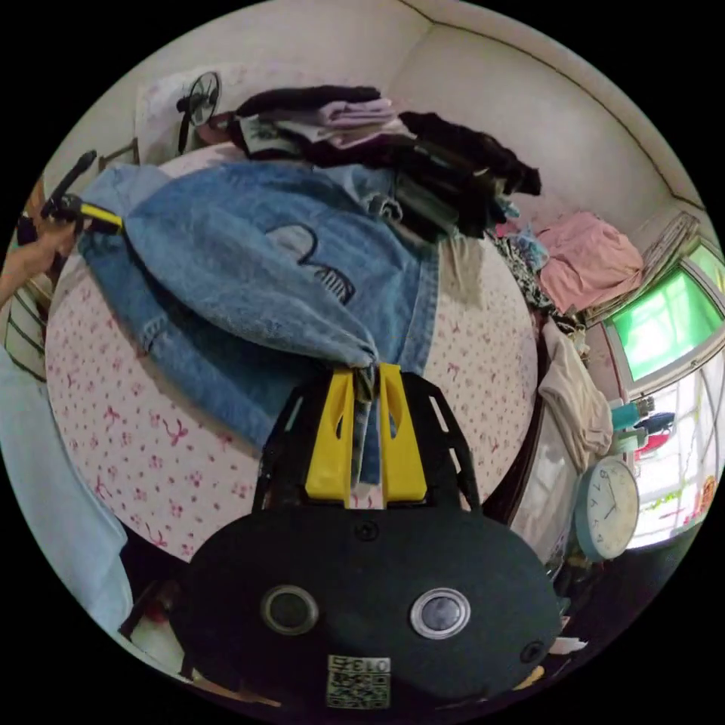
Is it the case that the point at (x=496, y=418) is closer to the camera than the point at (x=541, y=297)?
Yep
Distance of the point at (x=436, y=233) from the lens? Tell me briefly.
From the viewpoint of this photo, the point at (x=436, y=233) is 45.6 centimeters away.
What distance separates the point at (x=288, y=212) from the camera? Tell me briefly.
The point at (x=288, y=212) has a depth from the camera of 32.8 centimeters.
